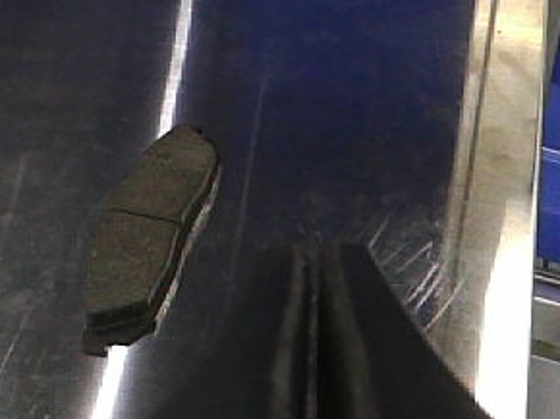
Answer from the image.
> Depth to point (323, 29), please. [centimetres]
49.5
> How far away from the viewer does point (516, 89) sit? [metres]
0.461
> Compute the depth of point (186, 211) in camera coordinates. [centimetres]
39.9
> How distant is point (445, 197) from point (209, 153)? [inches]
4.1
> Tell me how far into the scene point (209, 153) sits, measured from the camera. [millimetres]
419
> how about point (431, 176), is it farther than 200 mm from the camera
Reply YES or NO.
YES.
